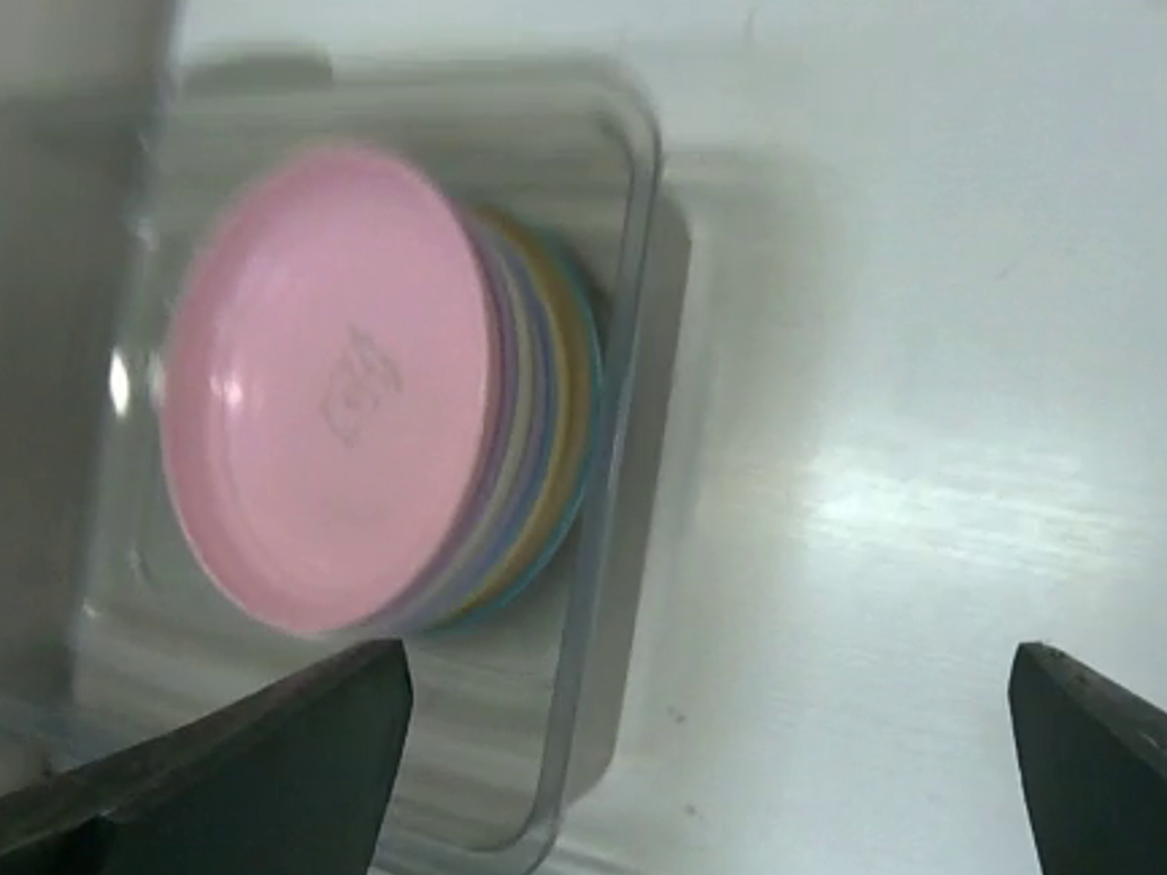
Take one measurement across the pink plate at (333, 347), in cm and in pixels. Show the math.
Real size: about 19.7 cm
Edges: (330, 147), (330, 630)
Size in pixels = 630 - 147 = 483 px
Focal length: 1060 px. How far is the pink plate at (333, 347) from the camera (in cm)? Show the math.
Distance = focal length * real size / size in pixels = 1060 * 19.7 / 483 = 43.2 cm
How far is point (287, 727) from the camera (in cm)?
11.2
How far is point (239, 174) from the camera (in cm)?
57.3
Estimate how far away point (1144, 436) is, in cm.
37.9
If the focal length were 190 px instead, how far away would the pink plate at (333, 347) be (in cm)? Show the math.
Distance = focal length * real size / size in pixels = 190 * 19.7 / 483 = 7.7 cm
